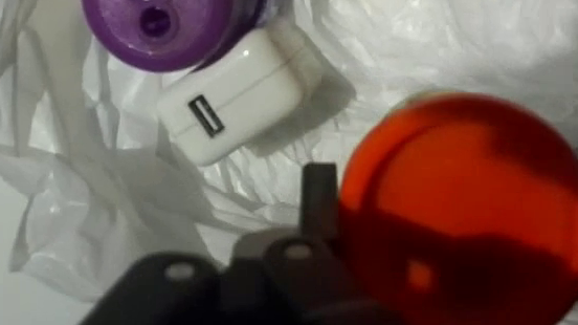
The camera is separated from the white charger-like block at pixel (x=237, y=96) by 9 in.
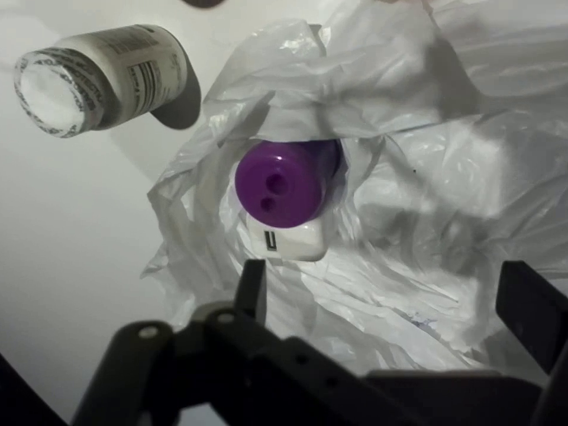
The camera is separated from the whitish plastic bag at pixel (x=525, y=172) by 9 in.
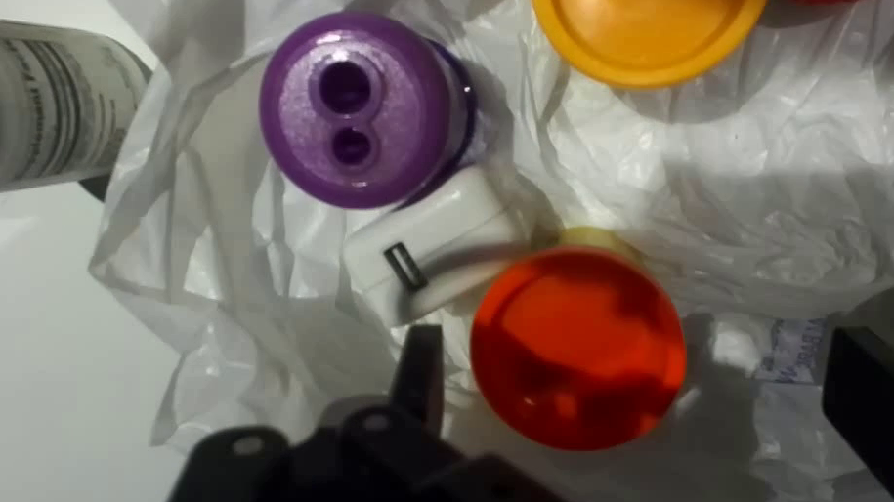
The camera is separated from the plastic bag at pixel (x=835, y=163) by 8 in.
